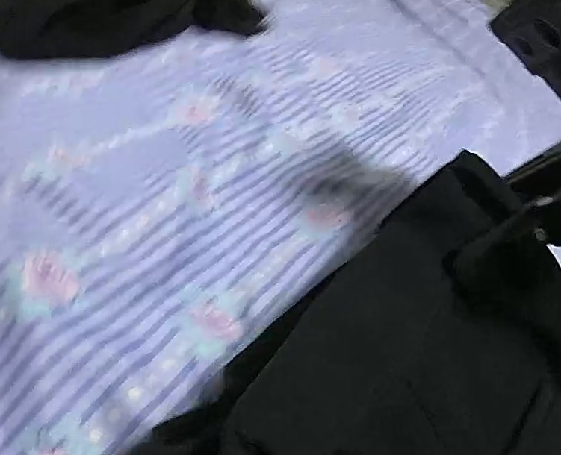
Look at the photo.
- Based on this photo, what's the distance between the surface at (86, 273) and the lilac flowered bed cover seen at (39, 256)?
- 1.9 cm
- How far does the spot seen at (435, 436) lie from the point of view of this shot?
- 15.5 cm
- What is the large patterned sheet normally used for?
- Covering a bed
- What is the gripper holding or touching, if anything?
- It seems to be gripping a piece of black cloth.
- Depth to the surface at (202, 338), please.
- 15.1 cm
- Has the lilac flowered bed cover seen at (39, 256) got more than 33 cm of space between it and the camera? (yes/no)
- no
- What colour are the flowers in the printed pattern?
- Pink
